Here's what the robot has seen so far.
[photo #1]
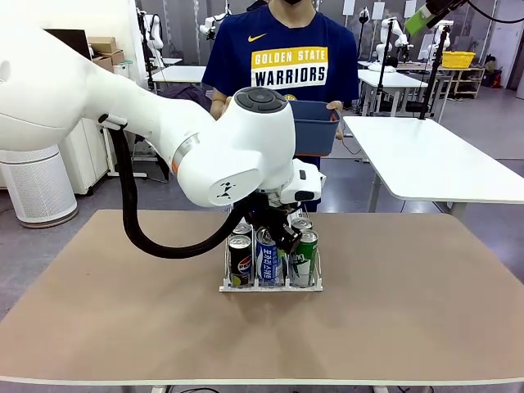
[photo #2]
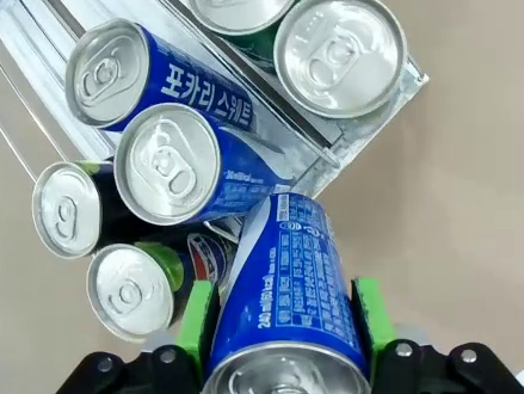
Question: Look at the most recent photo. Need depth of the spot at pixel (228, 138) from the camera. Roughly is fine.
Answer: Approx. 18 cm.

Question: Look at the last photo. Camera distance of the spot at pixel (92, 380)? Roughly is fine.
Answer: Approx. 10 cm.

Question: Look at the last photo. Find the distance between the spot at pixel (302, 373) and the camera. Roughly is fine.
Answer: Approx. 10 cm.

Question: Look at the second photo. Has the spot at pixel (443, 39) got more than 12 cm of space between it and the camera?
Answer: Yes.

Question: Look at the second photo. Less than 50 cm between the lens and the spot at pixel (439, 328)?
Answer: Yes.

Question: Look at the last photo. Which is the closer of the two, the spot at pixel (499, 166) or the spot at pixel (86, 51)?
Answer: The spot at pixel (86, 51).

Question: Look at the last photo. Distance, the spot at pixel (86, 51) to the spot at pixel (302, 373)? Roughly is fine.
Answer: Approx. 17 cm.

